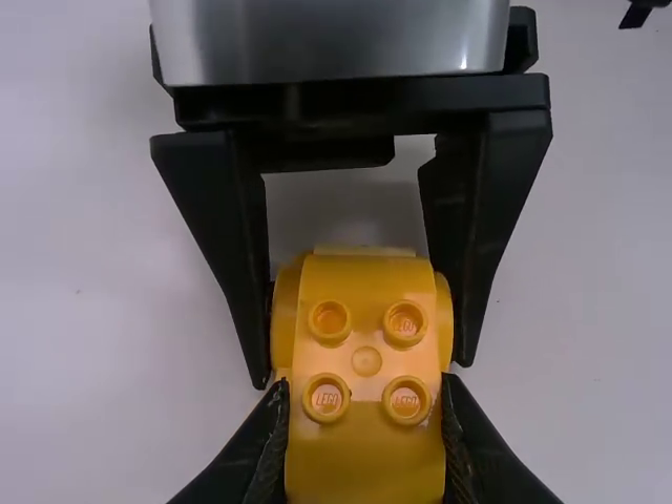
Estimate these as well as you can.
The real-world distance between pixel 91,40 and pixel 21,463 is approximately 20.8 centimetres.
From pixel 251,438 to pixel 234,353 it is 8.1 centimetres.
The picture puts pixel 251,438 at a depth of 6.7 centimetres.
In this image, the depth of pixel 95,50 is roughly 21.7 centimetres.
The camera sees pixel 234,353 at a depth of 14.5 centimetres.
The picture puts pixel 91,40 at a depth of 22.1 centimetres.
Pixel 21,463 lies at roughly 12.6 centimetres from the camera.
